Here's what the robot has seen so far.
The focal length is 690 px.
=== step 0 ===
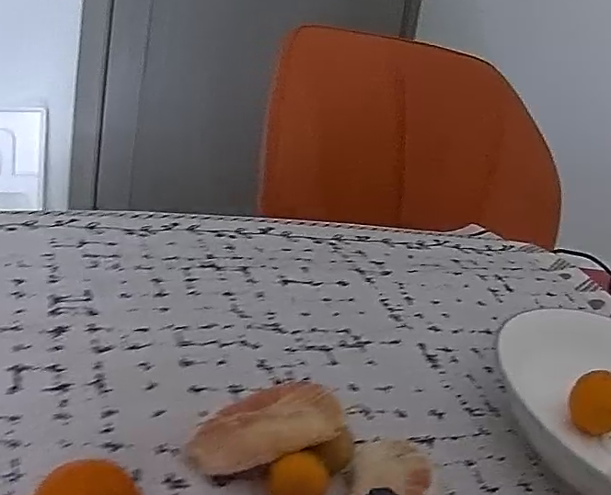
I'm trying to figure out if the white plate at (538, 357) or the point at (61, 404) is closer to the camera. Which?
point at (61, 404)

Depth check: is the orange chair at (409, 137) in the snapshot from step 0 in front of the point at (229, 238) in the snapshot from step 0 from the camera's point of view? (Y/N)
N

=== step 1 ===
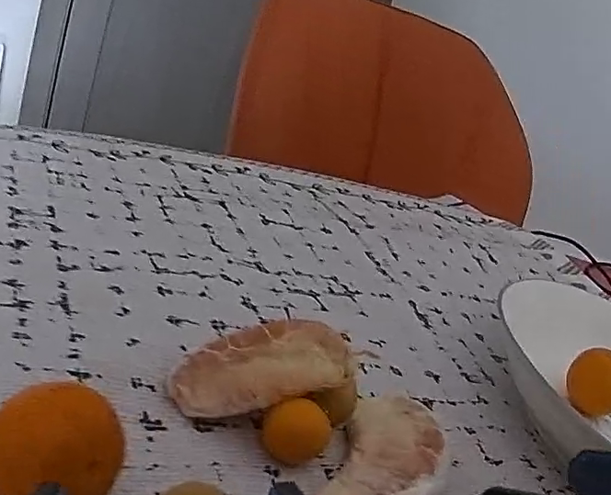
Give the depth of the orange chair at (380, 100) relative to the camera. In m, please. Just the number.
0.881

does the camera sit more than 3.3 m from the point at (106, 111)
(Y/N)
N

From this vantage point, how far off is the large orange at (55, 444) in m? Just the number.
0.166

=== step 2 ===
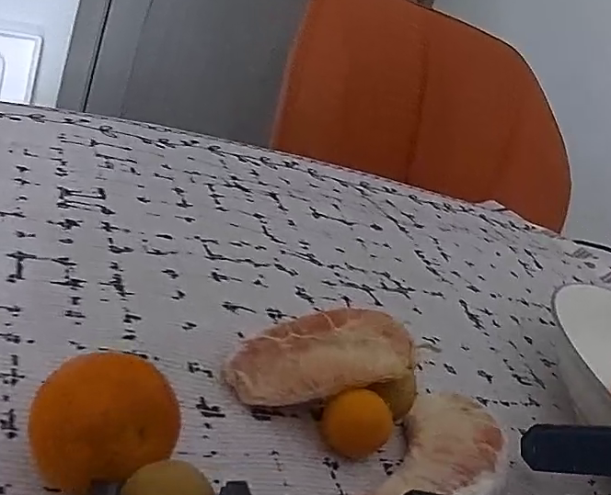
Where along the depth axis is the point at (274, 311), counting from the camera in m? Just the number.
0.296

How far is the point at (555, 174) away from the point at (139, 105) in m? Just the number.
1.092

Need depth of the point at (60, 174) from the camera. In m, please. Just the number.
0.353

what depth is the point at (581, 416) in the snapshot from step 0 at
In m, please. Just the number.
0.364

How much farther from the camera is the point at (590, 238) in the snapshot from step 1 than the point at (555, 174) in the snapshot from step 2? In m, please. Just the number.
0.270

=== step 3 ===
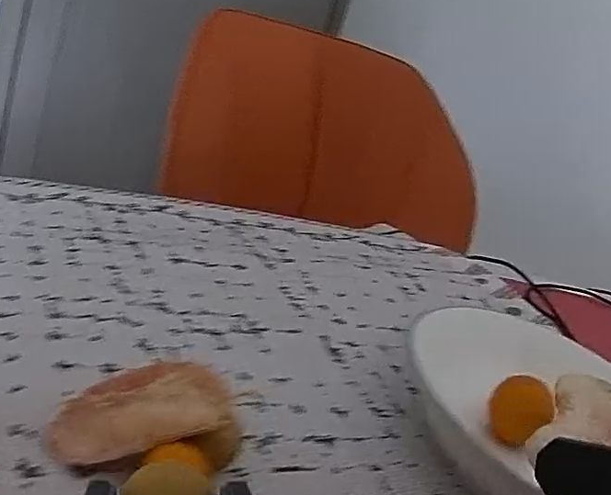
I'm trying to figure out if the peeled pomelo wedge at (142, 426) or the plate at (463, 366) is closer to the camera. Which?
peeled pomelo wedge

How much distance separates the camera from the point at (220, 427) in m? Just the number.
0.242

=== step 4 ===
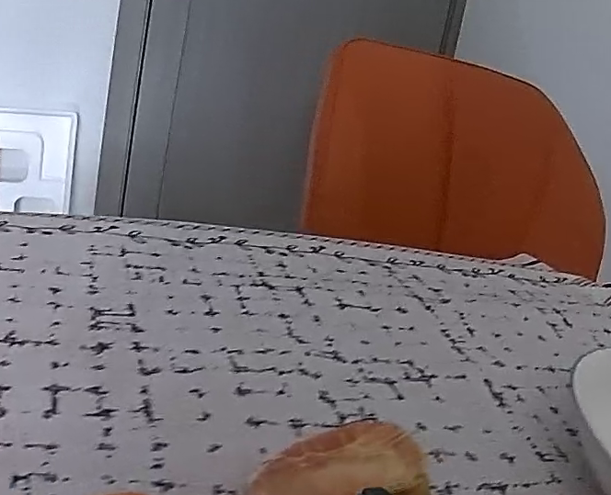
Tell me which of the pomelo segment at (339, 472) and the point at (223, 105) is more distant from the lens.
point at (223, 105)

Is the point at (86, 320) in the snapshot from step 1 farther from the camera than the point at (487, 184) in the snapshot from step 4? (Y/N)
N

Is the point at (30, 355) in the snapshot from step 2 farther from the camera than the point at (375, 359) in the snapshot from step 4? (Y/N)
N

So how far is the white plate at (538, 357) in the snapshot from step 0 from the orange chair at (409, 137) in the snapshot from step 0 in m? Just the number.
0.552

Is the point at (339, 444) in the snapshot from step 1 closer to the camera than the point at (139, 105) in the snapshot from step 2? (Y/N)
Y

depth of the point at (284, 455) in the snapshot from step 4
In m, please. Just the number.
0.260

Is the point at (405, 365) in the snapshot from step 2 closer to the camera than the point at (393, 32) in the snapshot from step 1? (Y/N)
Y

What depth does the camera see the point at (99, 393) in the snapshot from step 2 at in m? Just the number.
0.165

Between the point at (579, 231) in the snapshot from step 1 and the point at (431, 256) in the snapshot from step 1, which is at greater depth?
point at (579, 231) in the snapshot from step 1

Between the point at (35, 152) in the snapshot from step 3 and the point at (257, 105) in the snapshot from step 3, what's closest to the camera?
point at (257, 105) in the snapshot from step 3

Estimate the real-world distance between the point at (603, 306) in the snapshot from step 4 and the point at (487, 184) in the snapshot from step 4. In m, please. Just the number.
0.356

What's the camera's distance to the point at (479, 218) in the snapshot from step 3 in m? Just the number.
1.337

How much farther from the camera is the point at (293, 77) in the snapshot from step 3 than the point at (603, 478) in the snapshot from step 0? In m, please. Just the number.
0.556

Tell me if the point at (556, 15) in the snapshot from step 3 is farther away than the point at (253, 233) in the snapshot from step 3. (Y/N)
Y

